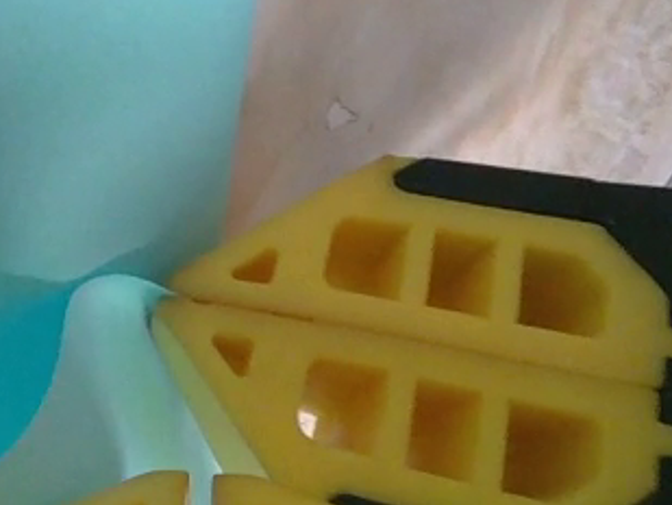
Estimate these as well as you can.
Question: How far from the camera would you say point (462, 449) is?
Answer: 10.5 centimeters

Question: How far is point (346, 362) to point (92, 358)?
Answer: 3.3 centimeters

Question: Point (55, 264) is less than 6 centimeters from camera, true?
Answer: no

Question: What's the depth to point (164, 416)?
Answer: 11.5 centimeters

